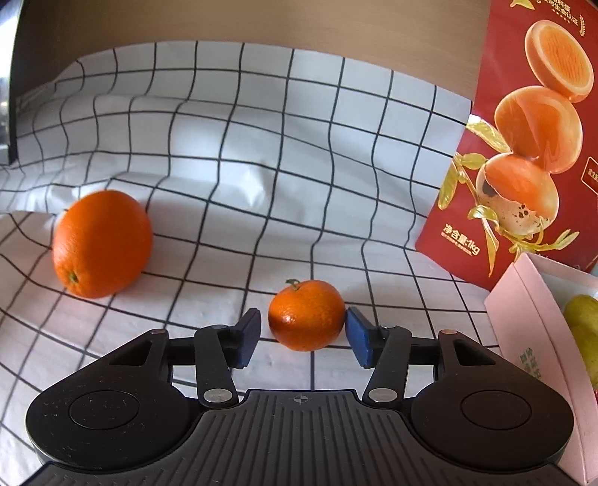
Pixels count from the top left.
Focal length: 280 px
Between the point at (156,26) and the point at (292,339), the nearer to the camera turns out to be the point at (292,339).
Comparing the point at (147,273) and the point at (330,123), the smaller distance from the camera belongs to the point at (147,273).
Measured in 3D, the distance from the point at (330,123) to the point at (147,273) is 20.9cm.
